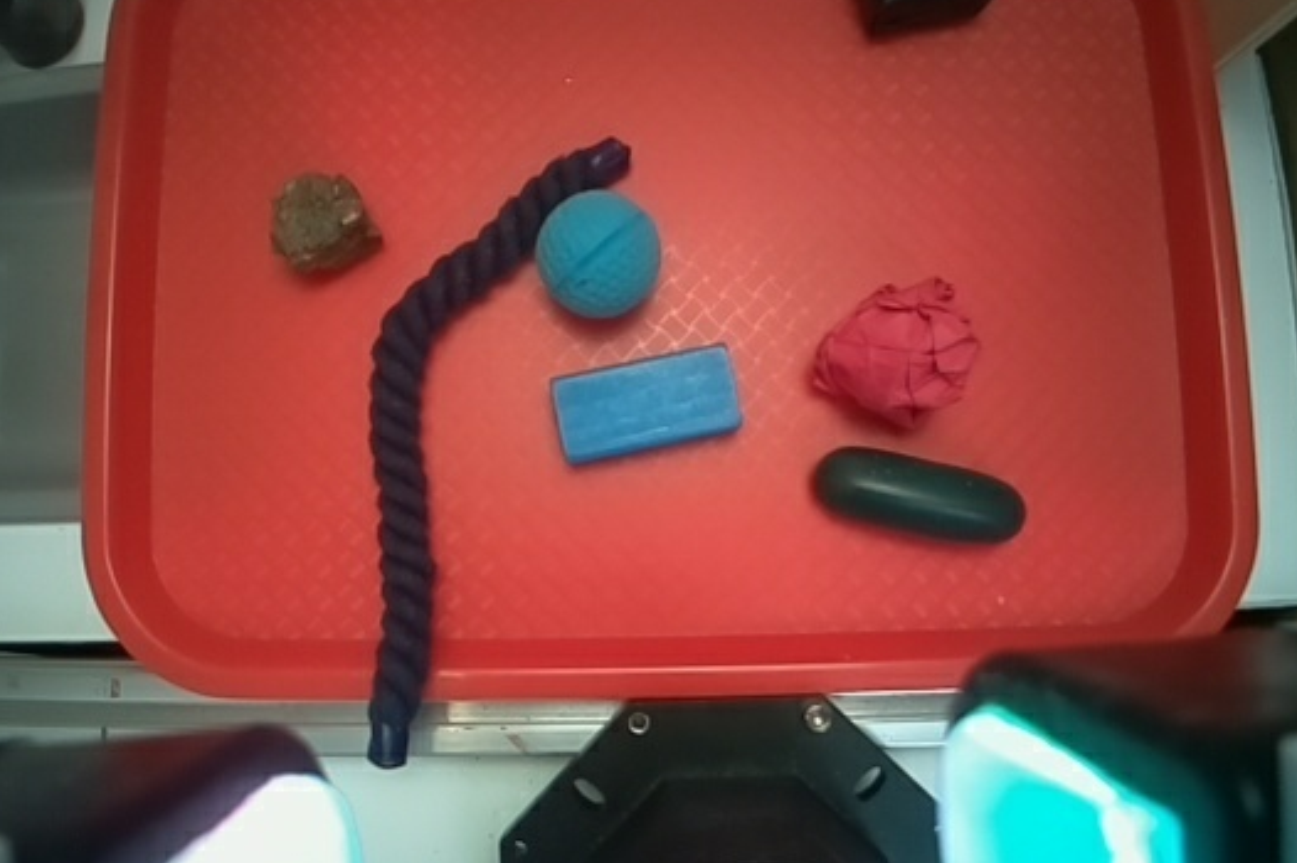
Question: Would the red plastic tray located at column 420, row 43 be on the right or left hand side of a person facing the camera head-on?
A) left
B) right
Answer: B

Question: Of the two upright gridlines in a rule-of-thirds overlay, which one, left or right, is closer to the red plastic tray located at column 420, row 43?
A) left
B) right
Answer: A

